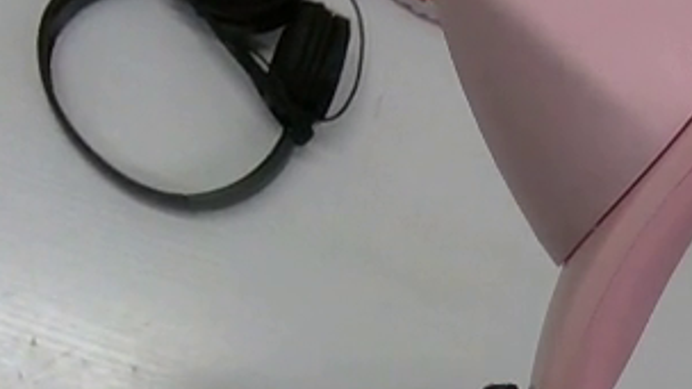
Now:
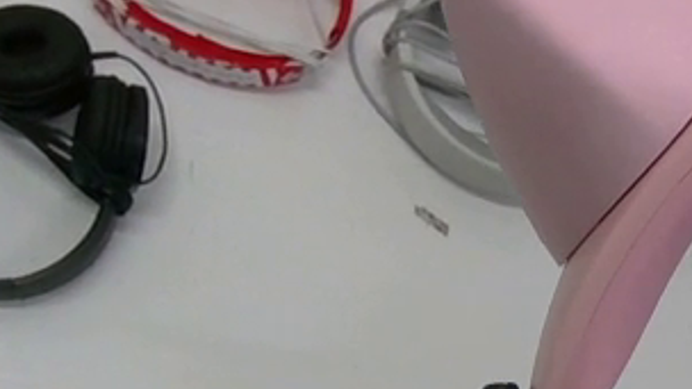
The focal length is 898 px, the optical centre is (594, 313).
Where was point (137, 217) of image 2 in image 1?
[317, 148]
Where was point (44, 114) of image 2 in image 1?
[250, 30]
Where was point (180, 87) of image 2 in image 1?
[388, 17]
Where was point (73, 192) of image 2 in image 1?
[263, 111]
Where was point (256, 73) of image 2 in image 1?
hidden
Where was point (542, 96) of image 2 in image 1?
moved
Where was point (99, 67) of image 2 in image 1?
out of view
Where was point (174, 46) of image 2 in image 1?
out of view
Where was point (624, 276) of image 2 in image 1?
moved
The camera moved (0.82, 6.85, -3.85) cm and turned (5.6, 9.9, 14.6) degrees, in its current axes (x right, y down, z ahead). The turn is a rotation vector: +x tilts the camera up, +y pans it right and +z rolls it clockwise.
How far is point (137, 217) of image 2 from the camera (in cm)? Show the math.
In image 1: (317, 148)
Lens distortion: small
Corrected for the turn = (317, 148) rotated by (-5.6, -9.9, -14.6) degrees = (116, 328)
Shift in y = 328 - 217 = 111 px
Pixels from centre = 328 - 313 = 15 px
Depth = (focal length * move down - pixels from centre * move ahead) / shift = (898 * 6.85 - 15 * (-3.85)) / 111 = (6151.3 - (-57.75)) / 111 = 6209.05 / 111 = 55.9 cm
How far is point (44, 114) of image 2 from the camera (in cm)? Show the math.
In image 1: (250, 30)
Lens distortion: too large to triangulate
Estimated depth: about 52.5 cm
